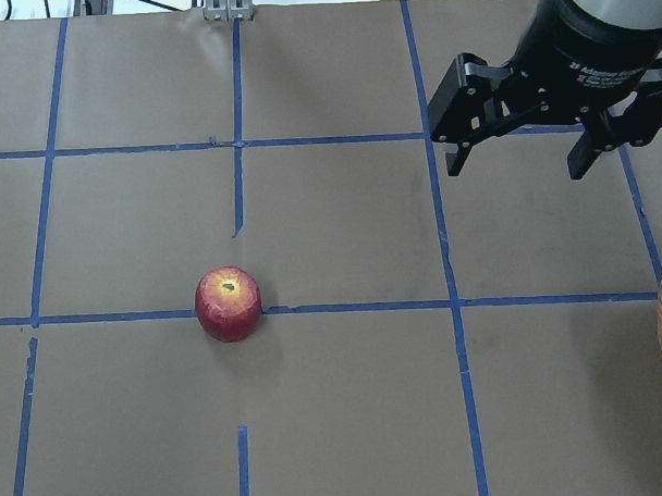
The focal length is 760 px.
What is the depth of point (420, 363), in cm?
84.3
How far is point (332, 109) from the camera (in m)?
0.996
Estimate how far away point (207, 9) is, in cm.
104.7
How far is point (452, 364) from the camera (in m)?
0.841
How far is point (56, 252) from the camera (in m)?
0.933
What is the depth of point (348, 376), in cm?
84.1
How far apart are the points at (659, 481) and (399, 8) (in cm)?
69.4
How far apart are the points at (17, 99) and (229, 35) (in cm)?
30.3
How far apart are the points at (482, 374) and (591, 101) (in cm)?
43.5
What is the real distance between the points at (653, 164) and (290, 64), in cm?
47.7
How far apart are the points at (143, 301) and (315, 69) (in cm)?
41.0
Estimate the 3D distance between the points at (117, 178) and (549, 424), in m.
0.587
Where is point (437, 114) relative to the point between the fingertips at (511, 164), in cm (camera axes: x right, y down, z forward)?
-7.4, -1.9, -6.7
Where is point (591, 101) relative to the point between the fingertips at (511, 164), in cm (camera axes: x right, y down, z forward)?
0.1, -1.1, -12.4
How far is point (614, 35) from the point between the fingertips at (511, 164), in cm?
17.0
